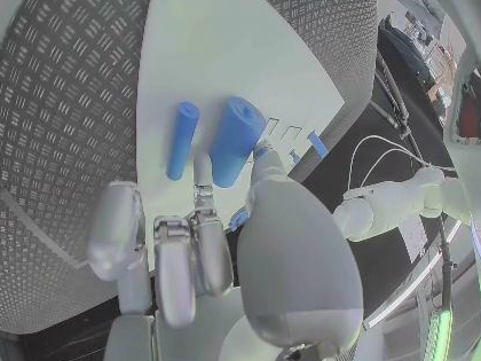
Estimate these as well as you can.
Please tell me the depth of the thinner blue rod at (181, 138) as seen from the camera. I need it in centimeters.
The camera is 9 cm from the thinner blue rod at (181, 138).

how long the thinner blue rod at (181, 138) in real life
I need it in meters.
It's 0.05 m long.

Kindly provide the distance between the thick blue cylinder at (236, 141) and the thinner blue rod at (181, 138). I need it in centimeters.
Roughly 4 cm in a straight line.

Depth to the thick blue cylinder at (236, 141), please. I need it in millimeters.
Depth: 110 mm.

